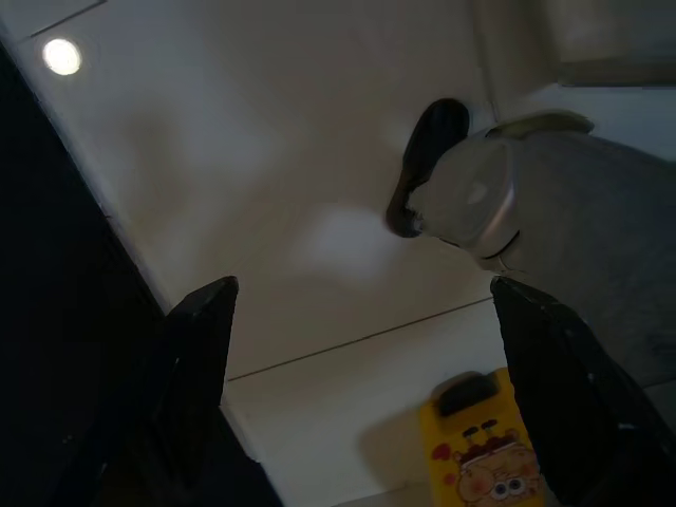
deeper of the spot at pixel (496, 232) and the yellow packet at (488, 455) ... The yellow packet at (488, 455).
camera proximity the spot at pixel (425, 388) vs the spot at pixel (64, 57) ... The spot at pixel (64, 57).
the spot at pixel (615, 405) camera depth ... 6.6 centimetres.
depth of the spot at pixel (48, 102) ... 56.1 centimetres.
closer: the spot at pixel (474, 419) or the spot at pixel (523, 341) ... The spot at pixel (523, 341).
